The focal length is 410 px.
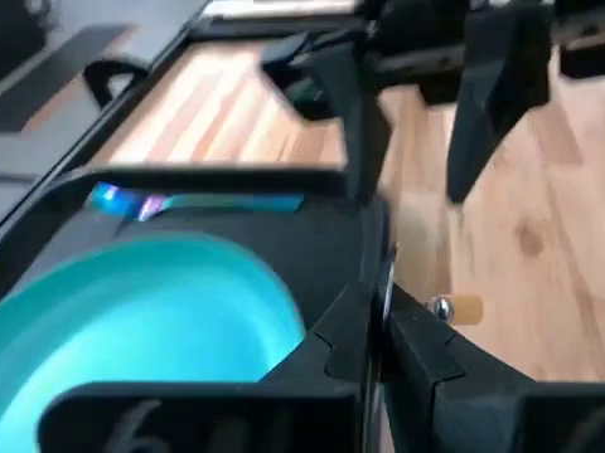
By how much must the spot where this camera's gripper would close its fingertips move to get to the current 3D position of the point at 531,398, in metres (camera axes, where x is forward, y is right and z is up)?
(-0.073, 0.001, 0.004)

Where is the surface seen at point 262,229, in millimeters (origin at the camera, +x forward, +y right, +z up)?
(381, -36, -3)

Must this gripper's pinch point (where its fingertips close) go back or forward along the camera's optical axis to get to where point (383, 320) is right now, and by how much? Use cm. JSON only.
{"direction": "back", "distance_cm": 2.3}

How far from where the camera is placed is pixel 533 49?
161mm

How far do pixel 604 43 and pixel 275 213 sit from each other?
0.281 metres

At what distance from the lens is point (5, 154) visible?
2221mm

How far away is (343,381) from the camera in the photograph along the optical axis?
0.056 meters

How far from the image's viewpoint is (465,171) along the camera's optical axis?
0.521 ft

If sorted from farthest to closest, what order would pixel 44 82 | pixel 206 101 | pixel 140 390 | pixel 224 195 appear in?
pixel 44 82 > pixel 206 101 > pixel 224 195 > pixel 140 390

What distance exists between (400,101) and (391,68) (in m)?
0.310

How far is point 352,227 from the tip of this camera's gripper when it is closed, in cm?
26.0

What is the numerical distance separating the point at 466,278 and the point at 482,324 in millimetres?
40

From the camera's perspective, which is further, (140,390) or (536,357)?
(536,357)

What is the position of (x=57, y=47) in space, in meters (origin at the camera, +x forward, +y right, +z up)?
(3.182, -1.814, 1.336)

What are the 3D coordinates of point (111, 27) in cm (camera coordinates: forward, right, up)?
(334.2, -149.7, 157.6)

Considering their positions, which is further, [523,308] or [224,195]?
[224,195]

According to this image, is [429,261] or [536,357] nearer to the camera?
[536,357]

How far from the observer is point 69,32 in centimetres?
336.5

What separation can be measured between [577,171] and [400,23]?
0.285 metres

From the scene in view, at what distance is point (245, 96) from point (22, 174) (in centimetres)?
196.9

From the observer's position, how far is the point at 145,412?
0.119ft

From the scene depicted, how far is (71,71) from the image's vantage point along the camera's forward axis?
2839 millimetres

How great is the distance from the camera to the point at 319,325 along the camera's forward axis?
0.077 meters

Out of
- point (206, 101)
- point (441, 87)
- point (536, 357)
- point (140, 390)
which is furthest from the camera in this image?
point (206, 101)

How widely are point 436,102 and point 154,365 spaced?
258 millimetres

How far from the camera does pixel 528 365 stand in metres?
0.257

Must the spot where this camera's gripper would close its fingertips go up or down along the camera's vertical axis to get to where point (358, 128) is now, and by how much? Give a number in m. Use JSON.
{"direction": "up", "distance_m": 0.065}
